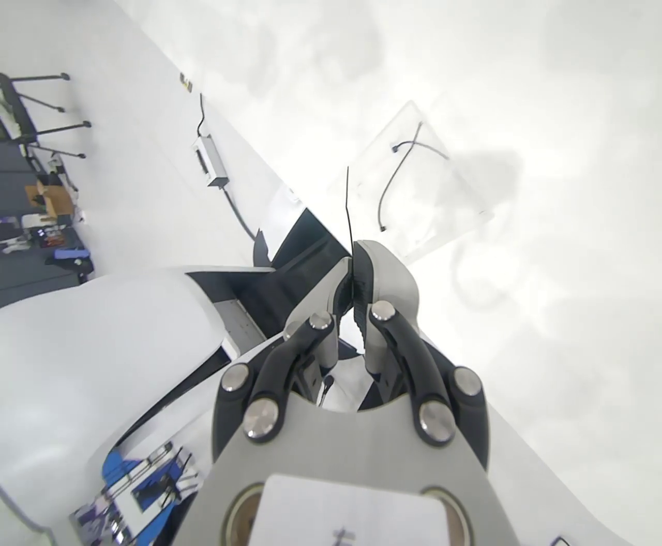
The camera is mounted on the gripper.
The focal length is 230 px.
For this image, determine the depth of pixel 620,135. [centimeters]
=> Looking through the camera, pixel 620,135 is about 13.3 centimeters away.
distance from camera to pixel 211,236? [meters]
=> The distance from the camera to pixel 211,236 is 1.635 meters.
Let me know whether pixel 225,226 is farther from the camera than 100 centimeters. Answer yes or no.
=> Yes
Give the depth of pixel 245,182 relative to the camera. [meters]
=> The distance from the camera to pixel 245,182 is 1.292 meters.
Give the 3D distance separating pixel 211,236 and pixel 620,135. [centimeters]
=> As the crow flies, pixel 211,236 to pixel 620,135 is 189.5 centimeters.
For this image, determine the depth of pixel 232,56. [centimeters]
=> Pixel 232,56 appears at a camera distance of 26.6 centimeters.
